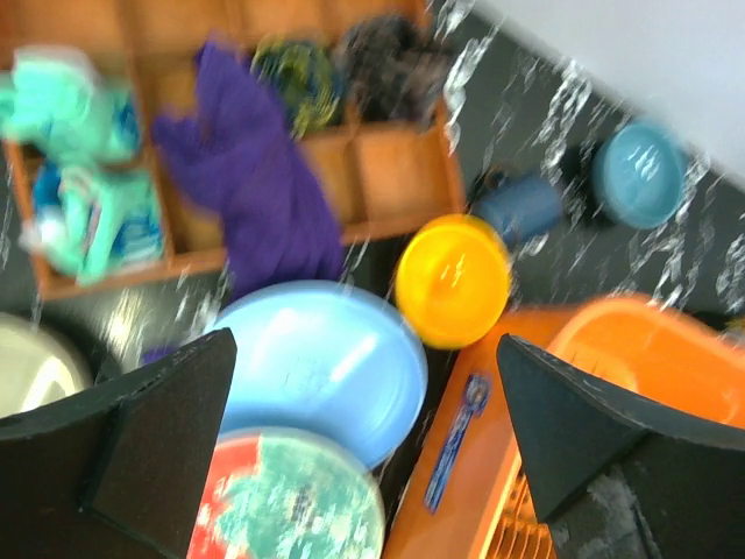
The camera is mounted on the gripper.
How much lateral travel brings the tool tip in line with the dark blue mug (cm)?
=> 14.3 cm to the right.
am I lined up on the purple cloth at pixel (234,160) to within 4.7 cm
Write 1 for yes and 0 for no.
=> 0
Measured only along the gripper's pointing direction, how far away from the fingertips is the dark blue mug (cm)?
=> Approx. 25.4 cm.
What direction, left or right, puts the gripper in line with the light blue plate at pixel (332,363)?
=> Left.
